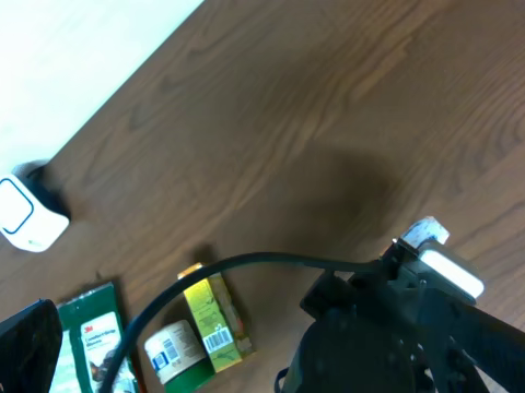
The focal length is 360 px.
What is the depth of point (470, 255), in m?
0.40
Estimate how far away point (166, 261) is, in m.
0.55
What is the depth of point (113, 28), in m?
0.58
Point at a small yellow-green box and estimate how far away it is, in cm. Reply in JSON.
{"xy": [218, 321], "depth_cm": 44.2}
